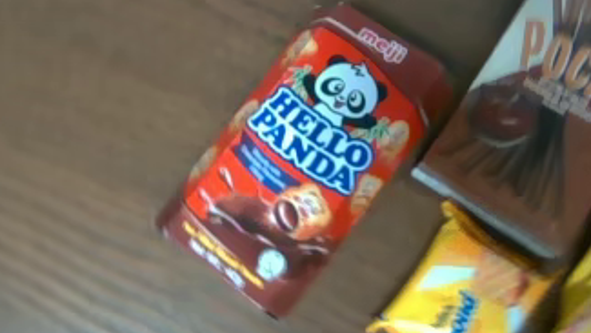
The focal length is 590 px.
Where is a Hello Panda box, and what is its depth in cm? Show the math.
Pixel: (328, 126)
Edge pixels: (216, 270), (398, 38)
Apparent span = √((398 − 216)² + (270 − 38)²) = 295 px
Physical span ≈ 13.8 cm
Distance = focal length × physical span / apparent span = 590 × 13.8 / 295 = 27.6 cm
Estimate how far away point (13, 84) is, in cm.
33.7
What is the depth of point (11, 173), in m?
0.329
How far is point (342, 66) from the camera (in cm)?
27.8
